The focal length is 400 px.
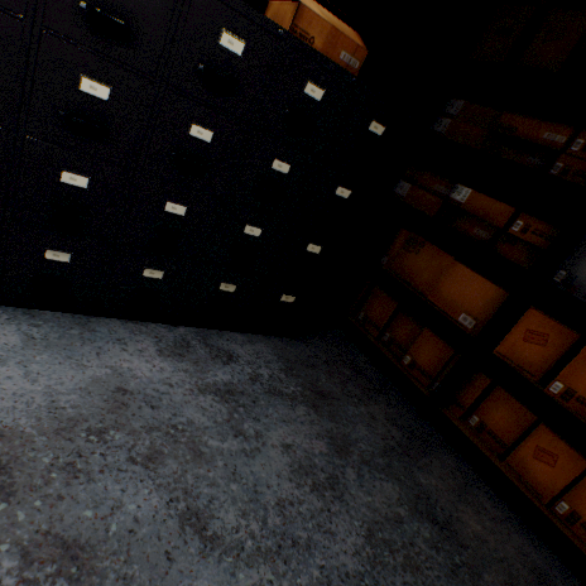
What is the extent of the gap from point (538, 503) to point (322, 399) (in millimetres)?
1072

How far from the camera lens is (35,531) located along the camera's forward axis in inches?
35.5

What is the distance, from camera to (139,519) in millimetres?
1050

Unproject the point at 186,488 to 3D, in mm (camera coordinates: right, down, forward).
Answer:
(-340, 619, 1209)

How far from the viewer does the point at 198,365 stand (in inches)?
70.9

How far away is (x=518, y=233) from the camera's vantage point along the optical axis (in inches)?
86.7

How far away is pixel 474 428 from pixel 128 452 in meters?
1.83

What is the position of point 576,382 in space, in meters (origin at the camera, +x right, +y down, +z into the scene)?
(1.25, 0.41, 1.89)

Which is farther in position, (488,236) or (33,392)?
(488,236)

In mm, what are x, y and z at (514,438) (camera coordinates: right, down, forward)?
(1095, 739, 2083)

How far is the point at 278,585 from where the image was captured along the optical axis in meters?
1.08

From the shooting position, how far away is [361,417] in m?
2.06

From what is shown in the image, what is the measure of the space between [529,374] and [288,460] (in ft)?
4.24

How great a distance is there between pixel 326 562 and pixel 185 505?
0.48m

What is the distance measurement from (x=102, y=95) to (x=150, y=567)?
1451mm

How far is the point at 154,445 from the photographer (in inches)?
51.0

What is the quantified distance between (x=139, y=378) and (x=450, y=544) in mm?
1370

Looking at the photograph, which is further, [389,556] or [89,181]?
[89,181]

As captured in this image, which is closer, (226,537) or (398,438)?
(226,537)

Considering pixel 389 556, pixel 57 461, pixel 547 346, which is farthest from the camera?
pixel 547 346

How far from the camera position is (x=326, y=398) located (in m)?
2.07

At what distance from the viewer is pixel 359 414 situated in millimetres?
2074

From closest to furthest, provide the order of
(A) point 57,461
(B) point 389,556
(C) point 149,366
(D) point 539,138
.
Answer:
(A) point 57,461
(B) point 389,556
(C) point 149,366
(D) point 539,138
